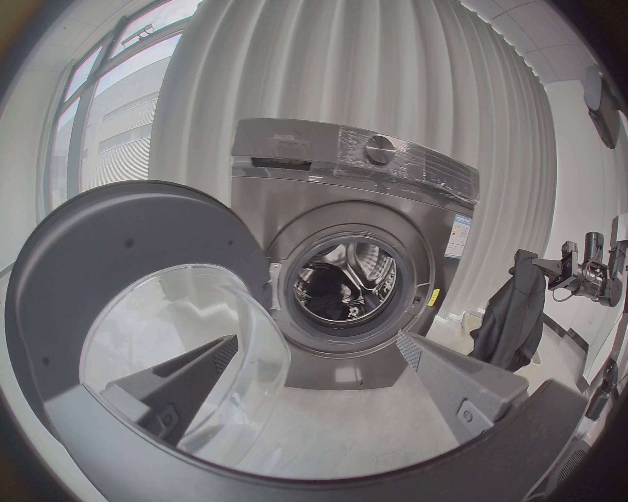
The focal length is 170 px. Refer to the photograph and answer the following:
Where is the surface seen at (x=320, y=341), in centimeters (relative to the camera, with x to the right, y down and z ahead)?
(2.0, 26.7, 46.4)

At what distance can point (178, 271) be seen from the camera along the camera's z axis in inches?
5.79

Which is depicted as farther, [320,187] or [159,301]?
[320,187]

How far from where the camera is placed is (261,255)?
0.302 metres

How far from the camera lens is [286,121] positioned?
11.13 inches

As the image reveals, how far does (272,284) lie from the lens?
1.310ft

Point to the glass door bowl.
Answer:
[189, 345]

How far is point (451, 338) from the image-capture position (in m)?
0.833

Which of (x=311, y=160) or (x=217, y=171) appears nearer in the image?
(x=311, y=160)

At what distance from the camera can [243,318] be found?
0.220m

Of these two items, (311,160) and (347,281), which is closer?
(311,160)

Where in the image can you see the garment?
[513,314]

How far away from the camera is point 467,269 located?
0.863m

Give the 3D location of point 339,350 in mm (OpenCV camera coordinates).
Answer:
(79, 307, 475)

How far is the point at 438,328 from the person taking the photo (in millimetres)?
931

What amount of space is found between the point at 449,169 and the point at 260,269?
1.518 feet

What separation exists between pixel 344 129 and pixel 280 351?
1.378ft

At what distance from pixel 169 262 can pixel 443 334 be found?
135.5cm

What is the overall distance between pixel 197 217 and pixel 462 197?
0.503m
